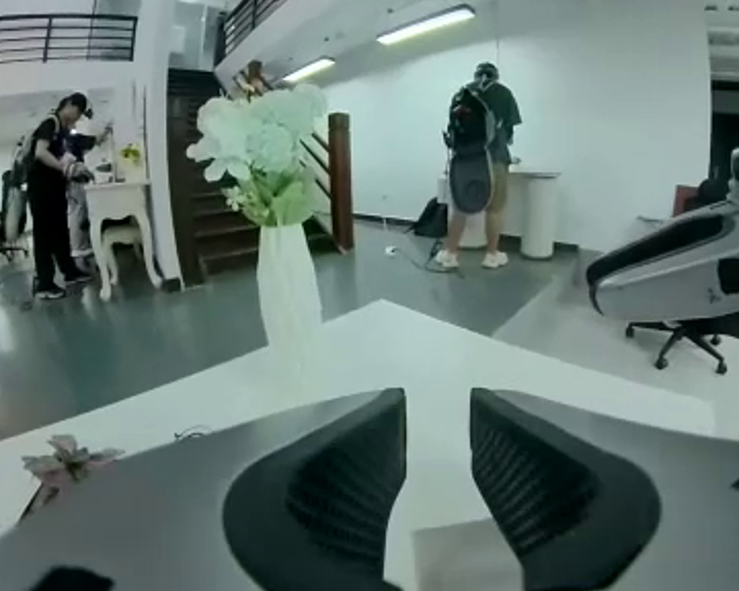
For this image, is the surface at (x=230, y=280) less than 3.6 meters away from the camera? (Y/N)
Y
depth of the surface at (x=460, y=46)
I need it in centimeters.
The depth is 250 centimeters.
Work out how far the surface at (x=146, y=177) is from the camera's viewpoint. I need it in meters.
Roughly 1.93 meters.
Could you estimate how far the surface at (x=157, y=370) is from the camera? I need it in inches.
About 52 inches from the camera.
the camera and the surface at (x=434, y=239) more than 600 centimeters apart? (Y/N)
N
